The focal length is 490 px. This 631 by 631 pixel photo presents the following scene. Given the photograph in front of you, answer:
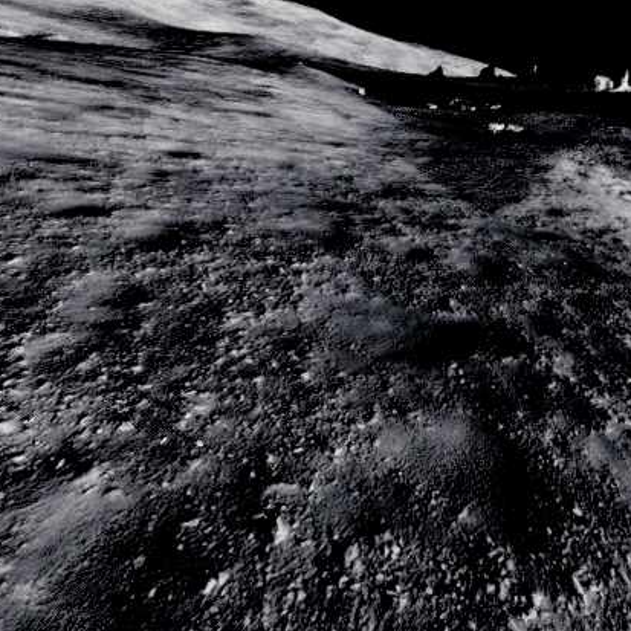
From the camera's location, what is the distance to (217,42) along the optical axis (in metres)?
71.8

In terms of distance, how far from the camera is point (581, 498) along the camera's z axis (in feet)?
9.45

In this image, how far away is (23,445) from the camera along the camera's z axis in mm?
2533

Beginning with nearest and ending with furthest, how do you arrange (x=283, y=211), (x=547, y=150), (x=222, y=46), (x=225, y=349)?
(x=225, y=349) → (x=283, y=211) → (x=547, y=150) → (x=222, y=46)

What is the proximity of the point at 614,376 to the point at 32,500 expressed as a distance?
4471 mm

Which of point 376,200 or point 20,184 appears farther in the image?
point 376,200

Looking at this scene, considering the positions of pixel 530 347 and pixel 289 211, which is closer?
pixel 530 347

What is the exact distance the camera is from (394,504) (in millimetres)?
2609

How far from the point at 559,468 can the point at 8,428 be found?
3178mm

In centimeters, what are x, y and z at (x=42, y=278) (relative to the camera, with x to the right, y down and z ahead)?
(-218, -31, 397)

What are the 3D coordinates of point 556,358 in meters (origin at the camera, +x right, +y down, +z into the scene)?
(2.23, 0.38, 4.47)

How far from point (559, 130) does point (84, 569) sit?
28.8 metres

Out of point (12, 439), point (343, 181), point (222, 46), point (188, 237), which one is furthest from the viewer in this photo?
point (222, 46)

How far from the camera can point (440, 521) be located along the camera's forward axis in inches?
101

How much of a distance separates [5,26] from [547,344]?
2522 inches

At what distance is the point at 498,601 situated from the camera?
222 centimetres

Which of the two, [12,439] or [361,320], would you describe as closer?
[12,439]

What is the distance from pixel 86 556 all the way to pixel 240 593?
65 centimetres

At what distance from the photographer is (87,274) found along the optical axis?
13.8ft

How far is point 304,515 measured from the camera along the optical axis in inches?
96.7

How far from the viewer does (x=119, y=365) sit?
3234 mm

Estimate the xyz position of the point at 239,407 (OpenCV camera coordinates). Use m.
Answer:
(-0.47, 0.56, 3.10)

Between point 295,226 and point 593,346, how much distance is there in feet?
12.5
